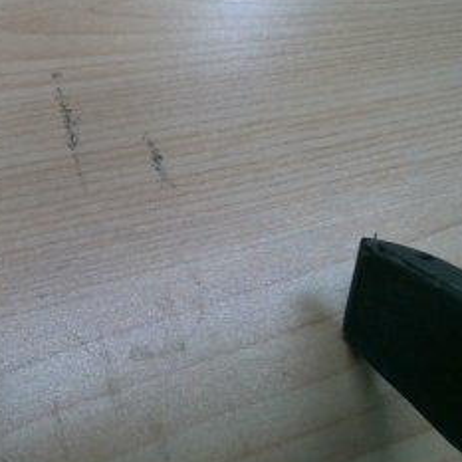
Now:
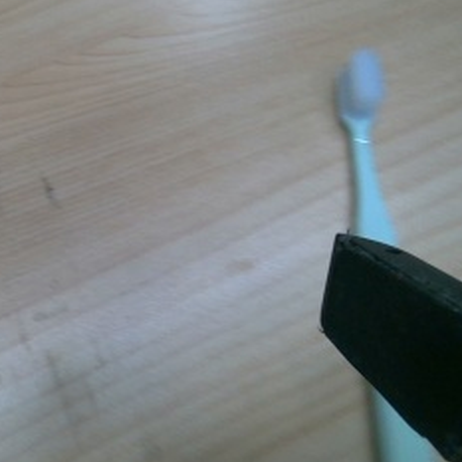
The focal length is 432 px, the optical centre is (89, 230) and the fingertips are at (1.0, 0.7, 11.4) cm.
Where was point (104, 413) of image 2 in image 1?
out of view
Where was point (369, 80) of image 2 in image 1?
out of view
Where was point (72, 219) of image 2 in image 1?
[192, 206]
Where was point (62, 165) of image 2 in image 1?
[176, 127]
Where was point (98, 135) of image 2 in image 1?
[229, 95]
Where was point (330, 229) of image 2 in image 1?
out of view
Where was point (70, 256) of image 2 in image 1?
[189, 262]
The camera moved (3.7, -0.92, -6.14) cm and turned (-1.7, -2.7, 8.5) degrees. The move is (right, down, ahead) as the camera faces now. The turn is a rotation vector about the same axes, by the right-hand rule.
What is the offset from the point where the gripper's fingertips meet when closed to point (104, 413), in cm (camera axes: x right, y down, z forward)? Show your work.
Match in image 1: out of view, so can't triangulate
Estimated depth ~ 14.0 cm
Right of the camera = (x - centre x) * depth / focal length = (104 - 89) * 14.0 / 432 = 0.5 cm
Down from the camera = (y - centre y) * depth / focal length = (413 - 230) * 14.0 / 432 = 5.9 cm
Offset = (right, down, depth) - fingertips = (0.5, 5.9, 14.0) - (1.0, 0.7, 11.4) = (-0.5, 5.2, 2.6) cm
Between the fingers? no
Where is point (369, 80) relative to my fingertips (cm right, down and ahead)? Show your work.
Match in image 1: out of view, so can't triangulate
Estimated depth ~ 16.6 cm
Right of the camera = (x - centre x) * depth / focal length = (369 - 89) * 16.6 / 432 = 10.8 cm
Down from the camera = (y - centre y) * depth / focal length = (80 - 230) * 16.6 / 432 = -5.8 cm
Offset = (right, down, depth) - fingertips = (10.8, -5.8, 16.6) - (1.0, 0.7, 11.4) = (9.8, -6.5, 5.2) cm
Between the fingers? no
